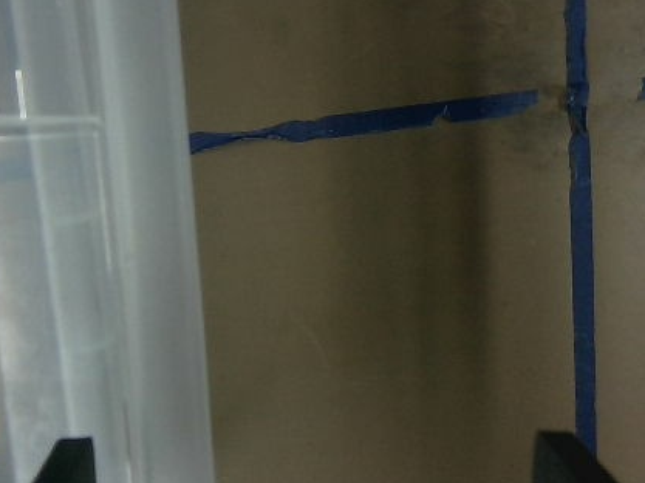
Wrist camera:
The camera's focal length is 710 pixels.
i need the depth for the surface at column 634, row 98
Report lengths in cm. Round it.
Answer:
33 cm
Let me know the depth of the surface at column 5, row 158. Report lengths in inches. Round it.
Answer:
12 in
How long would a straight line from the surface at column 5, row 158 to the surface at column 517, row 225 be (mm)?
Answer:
230 mm
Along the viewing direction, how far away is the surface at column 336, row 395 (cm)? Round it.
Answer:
35 cm
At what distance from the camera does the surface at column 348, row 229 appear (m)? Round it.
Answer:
0.33 m
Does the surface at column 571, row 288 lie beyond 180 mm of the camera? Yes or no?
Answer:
Yes
